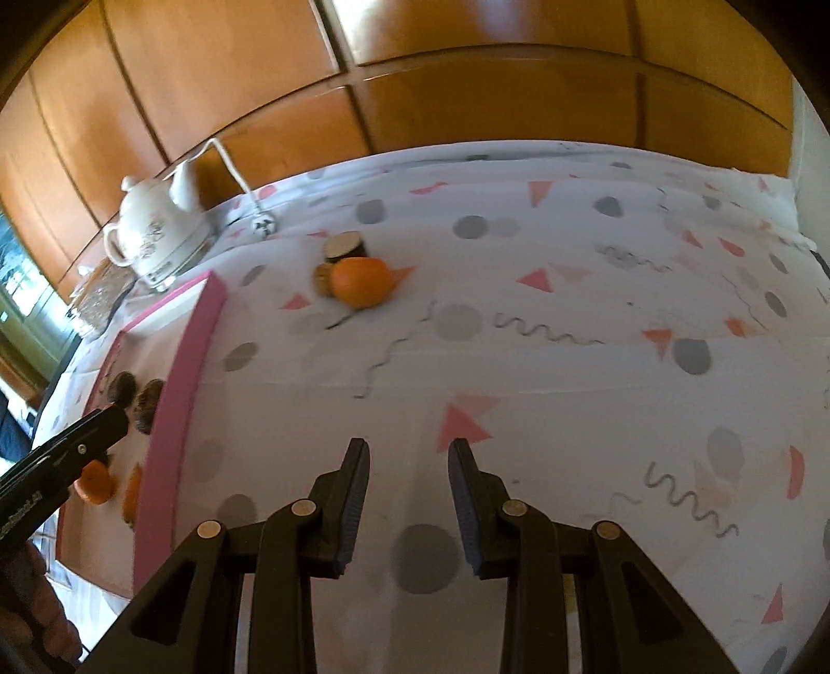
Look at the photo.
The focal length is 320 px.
Relative position in the image: is the orange at <361, 281> right or left of the white kettle?
Right.
For the pink-rimmed tray at <165, 342>, the stationary target, which direction must the orange at <361, 281> be moved horizontally in the image?
Left.
Against the orange at <361, 281>, is the white kettle nearer to or farther from the camera? Reply closer or farther.
Farther.
Assuming the white kettle stays put, should the pink-rimmed tray at <165, 342> be carried down or up in the picture to reach it?
Up.
